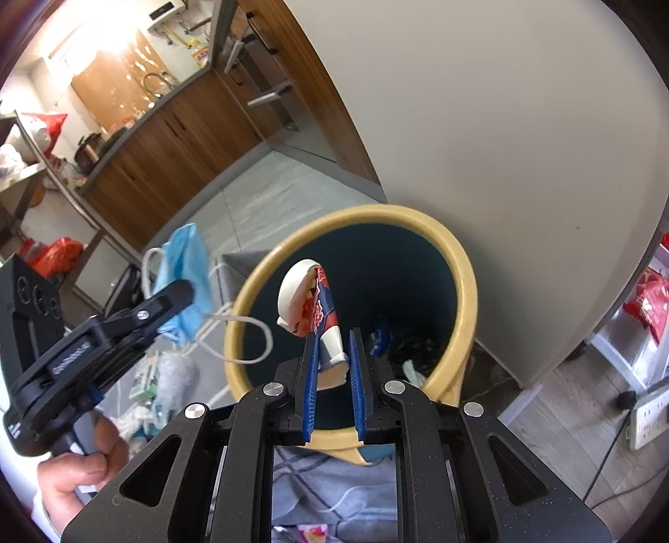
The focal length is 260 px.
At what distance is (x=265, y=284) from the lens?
0.314 m

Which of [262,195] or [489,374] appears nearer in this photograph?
[489,374]

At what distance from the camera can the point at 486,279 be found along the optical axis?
0.246 m

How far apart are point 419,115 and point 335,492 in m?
0.385

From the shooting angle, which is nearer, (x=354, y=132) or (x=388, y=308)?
(x=388, y=308)

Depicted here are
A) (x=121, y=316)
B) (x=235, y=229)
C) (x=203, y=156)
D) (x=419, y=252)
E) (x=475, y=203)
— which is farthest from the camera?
(x=203, y=156)

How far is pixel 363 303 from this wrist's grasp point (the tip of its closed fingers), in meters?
0.281

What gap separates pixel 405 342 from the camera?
1.205 ft

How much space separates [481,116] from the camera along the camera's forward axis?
0.393 ft

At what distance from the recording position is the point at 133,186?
1.232m

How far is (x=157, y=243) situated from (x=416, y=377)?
1877 millimetres

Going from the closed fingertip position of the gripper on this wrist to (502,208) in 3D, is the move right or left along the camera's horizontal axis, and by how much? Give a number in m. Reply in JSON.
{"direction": "right", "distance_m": 0.127}

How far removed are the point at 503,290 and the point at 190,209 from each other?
181.2cm

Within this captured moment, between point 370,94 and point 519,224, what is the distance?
17.4 cm

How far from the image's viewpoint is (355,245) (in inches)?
12.80

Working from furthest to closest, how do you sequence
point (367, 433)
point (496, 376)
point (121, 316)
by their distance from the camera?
1. point (496, 376)
2. point (121, 316)
3. point (367, 433)

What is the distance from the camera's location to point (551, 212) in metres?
0.118

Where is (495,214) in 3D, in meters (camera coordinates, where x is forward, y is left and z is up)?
(0.174, -0.128, 0.050)

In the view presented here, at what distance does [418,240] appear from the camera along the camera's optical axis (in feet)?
0.845

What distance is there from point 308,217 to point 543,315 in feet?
2.496

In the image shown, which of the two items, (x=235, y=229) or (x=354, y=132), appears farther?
(x=235, y=229)

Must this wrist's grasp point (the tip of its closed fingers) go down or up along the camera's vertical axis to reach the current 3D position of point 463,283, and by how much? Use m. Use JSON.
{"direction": "up", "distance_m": 0.031}

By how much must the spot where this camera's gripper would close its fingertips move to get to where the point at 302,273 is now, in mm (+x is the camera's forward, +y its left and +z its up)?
(14, 19, 38)

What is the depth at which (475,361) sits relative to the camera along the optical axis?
14.21 inches

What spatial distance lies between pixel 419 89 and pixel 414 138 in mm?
56

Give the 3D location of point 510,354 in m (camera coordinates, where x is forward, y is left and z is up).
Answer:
(0.292, -0.248, -0.111)

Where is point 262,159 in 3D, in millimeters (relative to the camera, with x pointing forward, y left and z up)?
(1567, 489, 788)
